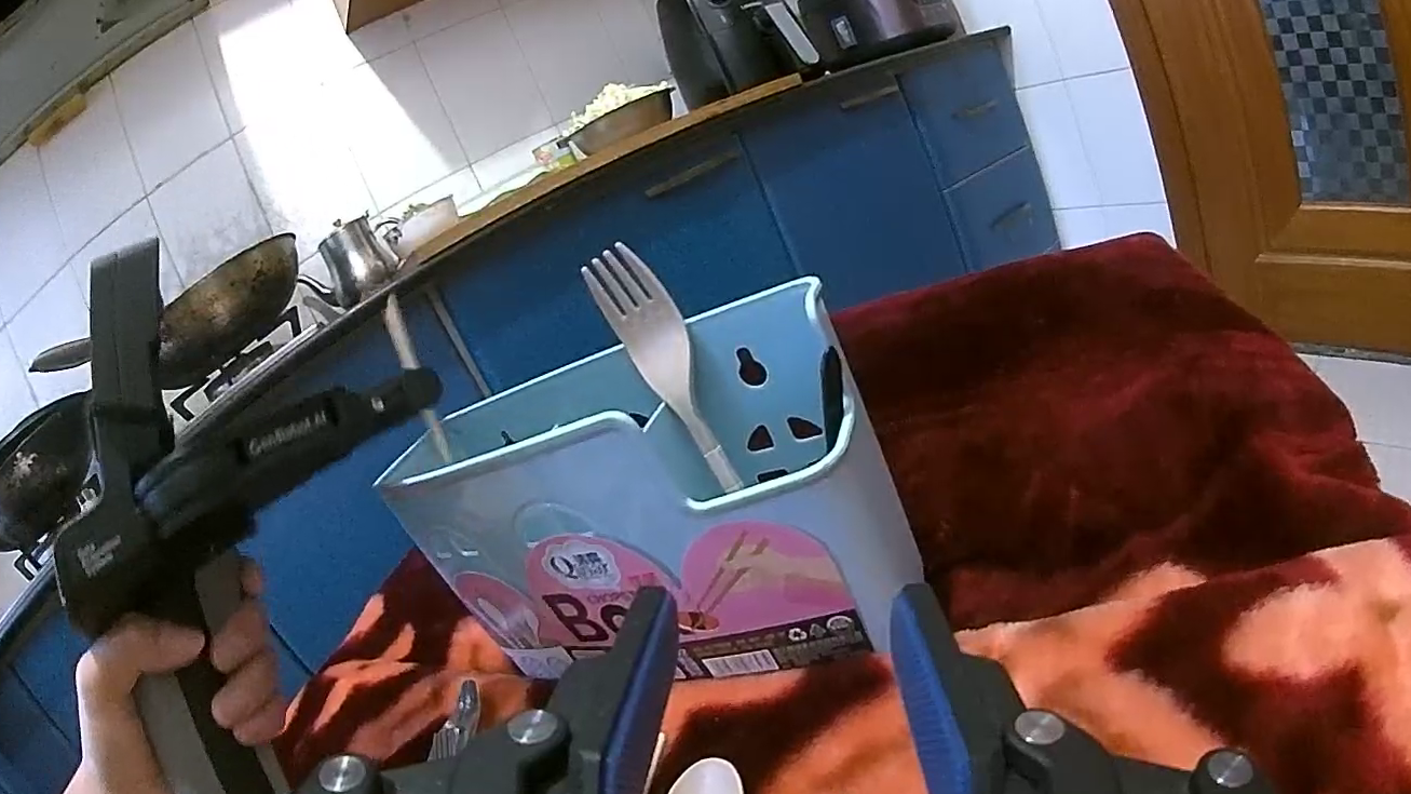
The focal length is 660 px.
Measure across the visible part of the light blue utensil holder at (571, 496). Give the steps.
True size ~ 12.6 cm
Opposite edges: (588, 358), (706, 676)
Apparent size = sqrt((706 - 588)**2 + (676 - 358)**2) = 339 px
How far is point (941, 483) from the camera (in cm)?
26.9
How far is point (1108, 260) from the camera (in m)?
0.38
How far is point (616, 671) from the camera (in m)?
0.09
